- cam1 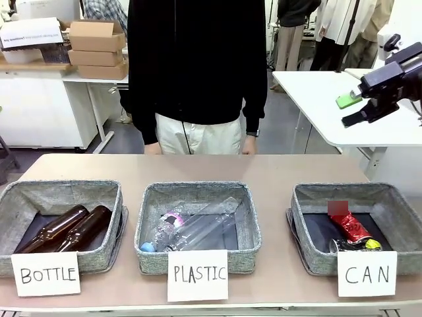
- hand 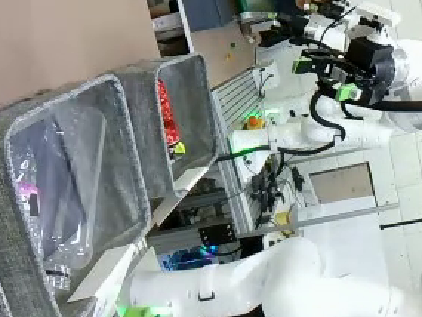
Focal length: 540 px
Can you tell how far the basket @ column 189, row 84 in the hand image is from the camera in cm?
110

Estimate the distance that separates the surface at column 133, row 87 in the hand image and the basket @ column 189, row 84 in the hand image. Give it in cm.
27

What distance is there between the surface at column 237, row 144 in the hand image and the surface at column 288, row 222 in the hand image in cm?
50

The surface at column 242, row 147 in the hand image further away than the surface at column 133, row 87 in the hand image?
Yep.

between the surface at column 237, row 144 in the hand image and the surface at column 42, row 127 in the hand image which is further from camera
surface at column 237, row 144 in the hand image

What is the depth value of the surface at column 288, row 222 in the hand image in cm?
250

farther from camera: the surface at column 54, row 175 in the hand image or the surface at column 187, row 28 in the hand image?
surface at column 187, row 28 in the hand image

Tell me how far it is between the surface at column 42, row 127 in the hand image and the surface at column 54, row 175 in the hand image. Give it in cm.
6

